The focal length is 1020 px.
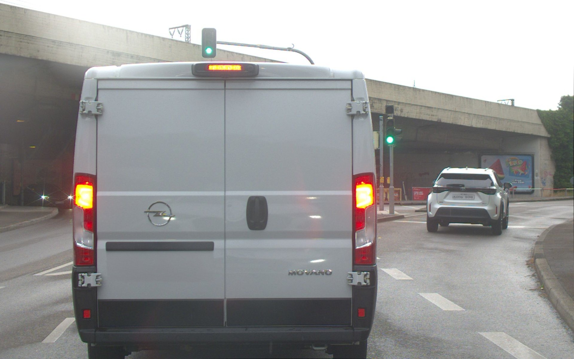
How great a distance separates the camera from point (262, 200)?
6675 millimetres

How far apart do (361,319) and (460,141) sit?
201ft

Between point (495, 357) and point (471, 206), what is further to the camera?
point (471, 206)

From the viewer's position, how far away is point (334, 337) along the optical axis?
6.61 meters

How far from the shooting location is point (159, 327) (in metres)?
6.58

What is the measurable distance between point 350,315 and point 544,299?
20.5 feet

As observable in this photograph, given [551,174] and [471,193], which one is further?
[551,174]

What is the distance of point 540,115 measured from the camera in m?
69.9

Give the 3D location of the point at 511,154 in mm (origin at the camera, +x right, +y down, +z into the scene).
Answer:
(15880, -1460, 71773)

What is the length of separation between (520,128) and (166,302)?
63307 millimetres

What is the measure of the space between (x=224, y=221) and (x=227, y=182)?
25cm

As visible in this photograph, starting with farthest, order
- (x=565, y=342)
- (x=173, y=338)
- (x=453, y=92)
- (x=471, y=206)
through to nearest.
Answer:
(x=453, y=92)
(x=471, y=206)
(x=565, y=342)
(x=173, y=338)

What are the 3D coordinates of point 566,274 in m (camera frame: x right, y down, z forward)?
(3.74, 1.31, 13.62)

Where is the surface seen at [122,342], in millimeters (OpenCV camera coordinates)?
(-1040, 1056, 6555)

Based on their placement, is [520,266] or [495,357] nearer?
[495,357]

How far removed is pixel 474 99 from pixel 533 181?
11.7 metres

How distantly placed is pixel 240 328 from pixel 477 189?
17.5 metres

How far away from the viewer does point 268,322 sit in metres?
6.69

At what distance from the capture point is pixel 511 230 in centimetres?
2408

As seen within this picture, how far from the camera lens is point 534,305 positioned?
1184 cm

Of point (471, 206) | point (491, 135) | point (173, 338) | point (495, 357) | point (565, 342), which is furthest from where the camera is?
point (491, 135)

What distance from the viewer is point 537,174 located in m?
71.6

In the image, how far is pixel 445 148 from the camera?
2841 inches
